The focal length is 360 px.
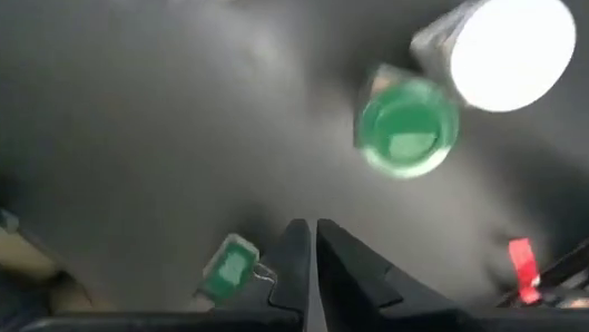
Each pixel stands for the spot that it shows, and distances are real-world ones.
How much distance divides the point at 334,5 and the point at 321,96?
63mm

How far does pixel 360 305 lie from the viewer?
0.065 meters

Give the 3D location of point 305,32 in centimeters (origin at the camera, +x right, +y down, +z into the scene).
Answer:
(0.8, -9.5, 26.1)

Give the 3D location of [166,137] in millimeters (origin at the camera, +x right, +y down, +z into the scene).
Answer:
(-110, -24, 307)

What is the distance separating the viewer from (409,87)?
163mm

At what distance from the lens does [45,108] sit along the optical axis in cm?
31.8

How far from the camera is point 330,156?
0.946ft

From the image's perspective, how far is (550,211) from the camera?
0.895 ft

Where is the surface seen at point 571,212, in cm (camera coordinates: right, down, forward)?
(20.5, 3.4, 27.0)

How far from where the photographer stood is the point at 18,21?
0.296 meters

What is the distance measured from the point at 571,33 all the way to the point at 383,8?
0.128m

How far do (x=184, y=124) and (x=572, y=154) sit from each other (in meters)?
0.292

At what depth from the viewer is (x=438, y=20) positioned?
0.240 meters

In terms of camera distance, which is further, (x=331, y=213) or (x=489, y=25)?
(x=331, y=213)

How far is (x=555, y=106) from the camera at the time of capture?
25.0 cm

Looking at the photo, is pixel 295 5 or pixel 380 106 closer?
pixel 380 106

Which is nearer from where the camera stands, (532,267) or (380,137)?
(380,137)

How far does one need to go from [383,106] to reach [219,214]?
204 mm

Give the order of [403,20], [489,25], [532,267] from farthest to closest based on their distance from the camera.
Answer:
[532,267] → [403,20] → [489,25]

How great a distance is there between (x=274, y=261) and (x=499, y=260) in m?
0.281

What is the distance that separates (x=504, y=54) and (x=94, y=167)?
0.330m

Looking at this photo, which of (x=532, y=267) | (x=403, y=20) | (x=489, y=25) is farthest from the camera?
(x=532, y=267)

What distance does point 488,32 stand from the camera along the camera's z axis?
5.97 inches
